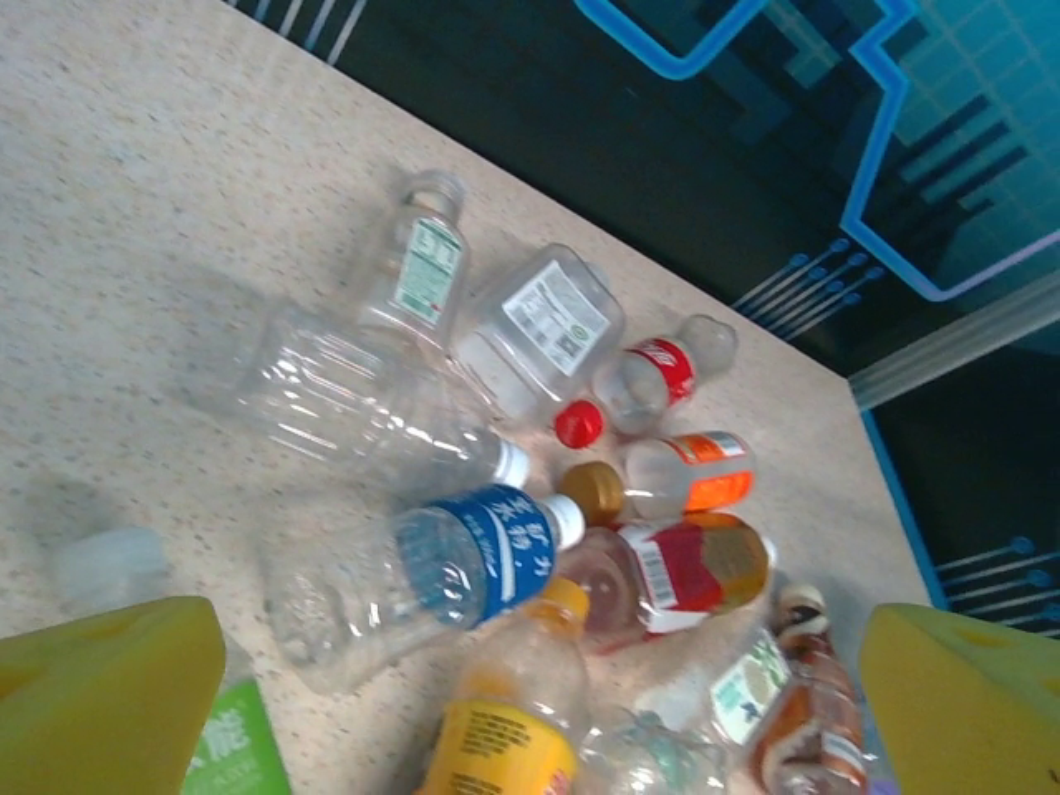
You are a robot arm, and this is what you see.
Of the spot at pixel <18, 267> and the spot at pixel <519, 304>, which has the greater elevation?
The spot at pixel <519, 304> is higher.
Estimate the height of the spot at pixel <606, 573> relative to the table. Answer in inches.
It's 1.9 inches up.
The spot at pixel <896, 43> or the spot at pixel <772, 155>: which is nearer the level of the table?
It's the spot at pixel <772, 155>.
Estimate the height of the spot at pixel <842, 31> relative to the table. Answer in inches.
Its height is 9.8 inches.
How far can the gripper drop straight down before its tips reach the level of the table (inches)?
The drop is 8.5 inches.
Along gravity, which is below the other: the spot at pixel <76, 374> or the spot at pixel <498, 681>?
The spot at pixel <76, 374> is lower.
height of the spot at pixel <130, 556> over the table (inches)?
It's 1.5 inches up.
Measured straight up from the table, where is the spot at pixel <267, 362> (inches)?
Its height is 2.5 inches.
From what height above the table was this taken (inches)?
The camera is at 11.4 inches.
